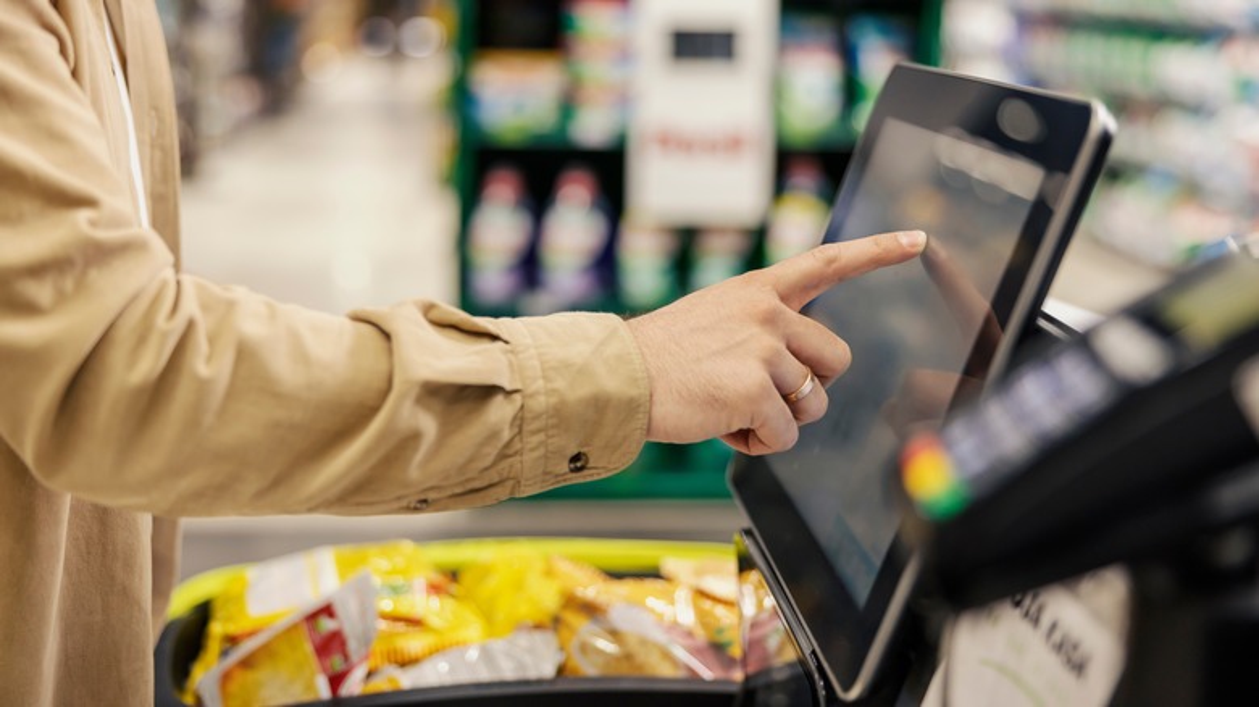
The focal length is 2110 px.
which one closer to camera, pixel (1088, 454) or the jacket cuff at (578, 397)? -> Pixel (1088, 454) is closer to the camera.
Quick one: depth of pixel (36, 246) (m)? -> Depth: 1.189 meters.
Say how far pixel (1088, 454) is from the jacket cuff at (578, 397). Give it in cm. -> It comes to 44.8 centimeters.
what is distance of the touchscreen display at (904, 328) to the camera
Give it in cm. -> Estimated at 131.6 centimeters.
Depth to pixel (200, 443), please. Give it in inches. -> The depth is 48.1 inches.
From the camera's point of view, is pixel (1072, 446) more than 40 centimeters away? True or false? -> True.
